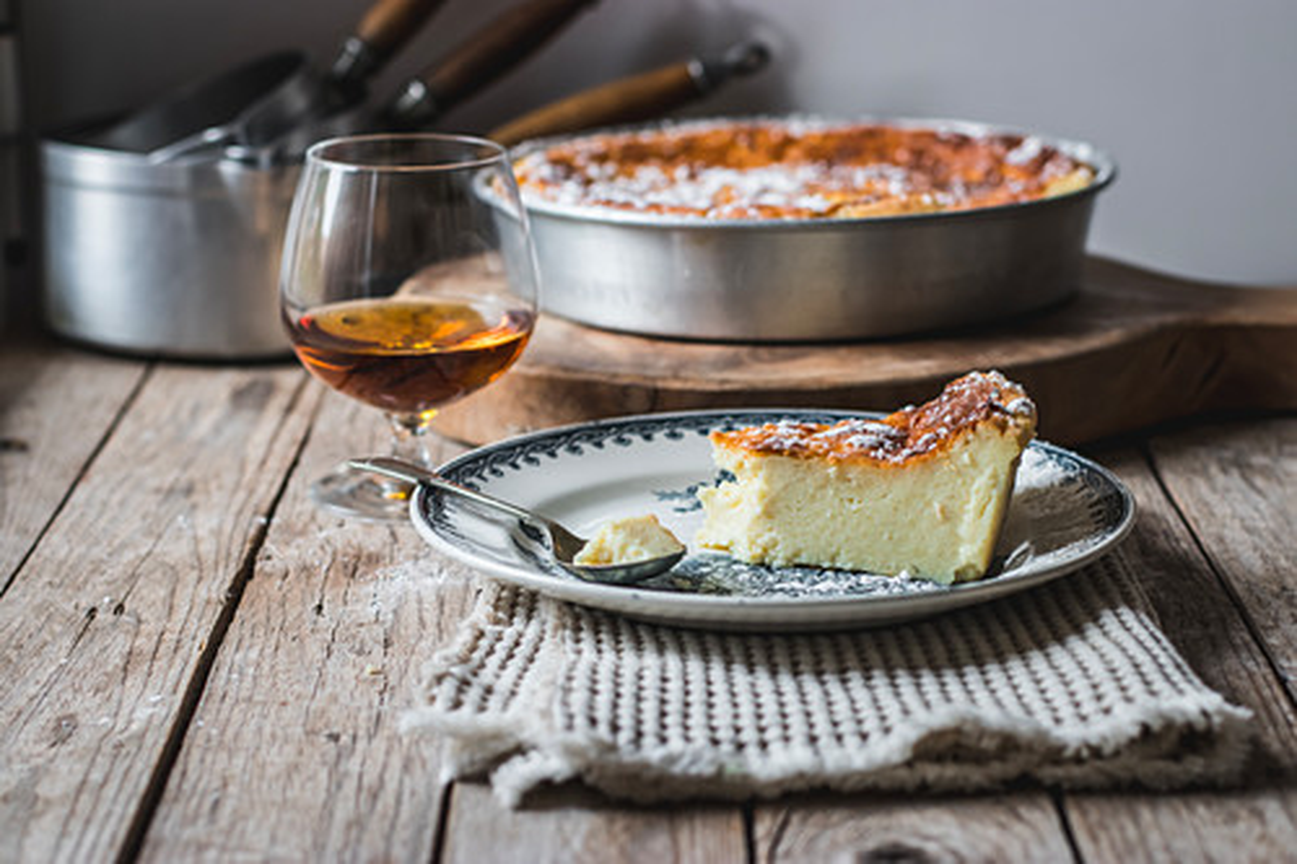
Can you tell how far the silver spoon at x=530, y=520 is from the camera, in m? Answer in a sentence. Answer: Along the camera's viewing axis, the silver spoon at x=530, y=520 is 0.764 m out.
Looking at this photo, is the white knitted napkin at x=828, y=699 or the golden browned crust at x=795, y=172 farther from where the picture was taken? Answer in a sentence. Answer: Between the white knitted napkin at x=828, y=699 and the golden browned crust at x=795, y=172, the object deeper in the scene is the golden browned crust.
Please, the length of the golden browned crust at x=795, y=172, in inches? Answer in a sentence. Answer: Measured end to end, the golden browned crust at x=795, y=172 is approximately 9.5 in.
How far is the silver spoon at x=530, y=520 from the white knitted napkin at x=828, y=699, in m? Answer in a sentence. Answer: distance from the silver spoon at x=530, y=520 to the white knitted napkin at x=828, y=699 is roughly 0.126 m
